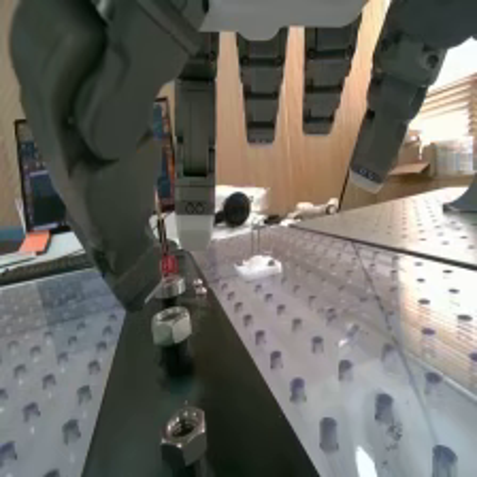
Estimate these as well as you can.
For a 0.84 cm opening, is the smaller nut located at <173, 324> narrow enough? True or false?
false
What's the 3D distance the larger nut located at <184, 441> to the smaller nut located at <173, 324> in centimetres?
6.6 cm
